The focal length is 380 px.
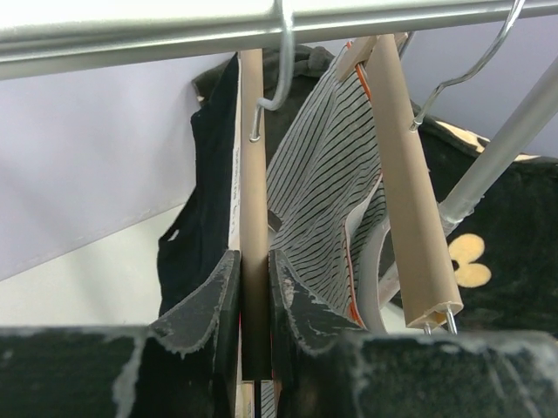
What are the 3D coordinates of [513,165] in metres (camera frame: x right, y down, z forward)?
(0.303, -0.057, 0.500)

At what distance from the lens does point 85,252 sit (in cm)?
60.9

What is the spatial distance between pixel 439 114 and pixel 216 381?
0.77 metres

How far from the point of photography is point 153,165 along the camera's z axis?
59.6 cm

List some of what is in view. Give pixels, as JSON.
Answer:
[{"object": "wooden hanger", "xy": [253, 157]}, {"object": "rail", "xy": [103, 36]}]

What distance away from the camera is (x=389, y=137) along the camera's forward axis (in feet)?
0.68

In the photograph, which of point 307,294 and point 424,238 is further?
point 424,238

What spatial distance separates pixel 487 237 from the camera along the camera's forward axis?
0.50 m

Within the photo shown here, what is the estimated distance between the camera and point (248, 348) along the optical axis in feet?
0.39

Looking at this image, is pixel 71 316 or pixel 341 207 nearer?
pixel 341 207

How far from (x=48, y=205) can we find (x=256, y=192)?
1.595 ft

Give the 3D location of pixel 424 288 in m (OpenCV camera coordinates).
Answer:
(0.063, 0.035, 0.166)

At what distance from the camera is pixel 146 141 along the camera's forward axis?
55.0 cm

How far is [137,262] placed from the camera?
0.62 meters

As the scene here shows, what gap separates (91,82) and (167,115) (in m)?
0.12

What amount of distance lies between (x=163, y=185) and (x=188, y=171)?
0.163ft

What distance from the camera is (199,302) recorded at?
0.09 meters

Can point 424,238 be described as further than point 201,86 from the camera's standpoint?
No
